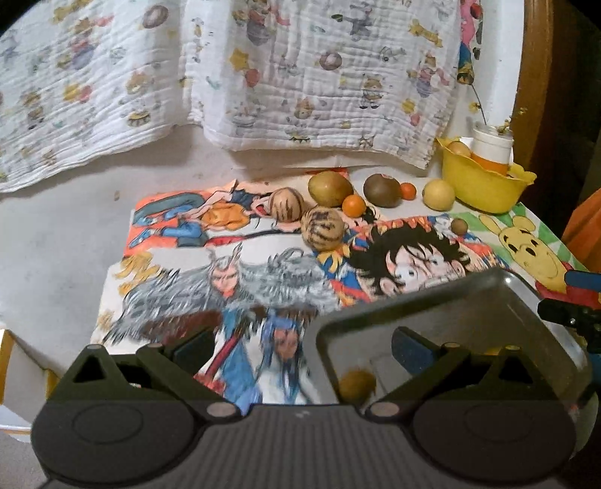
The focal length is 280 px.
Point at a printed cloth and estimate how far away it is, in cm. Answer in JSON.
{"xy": [107, 61], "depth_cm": 23.6}
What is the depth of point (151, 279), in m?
0.270
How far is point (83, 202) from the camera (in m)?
0.364
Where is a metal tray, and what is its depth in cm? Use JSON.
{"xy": [483, 311], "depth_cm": 26.9}
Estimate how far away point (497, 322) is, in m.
0.256
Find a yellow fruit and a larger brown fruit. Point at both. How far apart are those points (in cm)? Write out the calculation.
Yellow fruit: at (439, 194), depth ~ 42.4 cm
Larger brown fruit: at (328, 187), depth ~ 40.1 cm
Offset in the image plane ~ 19.4 cm
Depth offset = 42.4 - 40.1 = 2.3 cm
Total distance = sqrt(offset in the image plane**2 + depth offset**2) = sqrt(19.4**2 + 2.3**2) = 19.5 cm
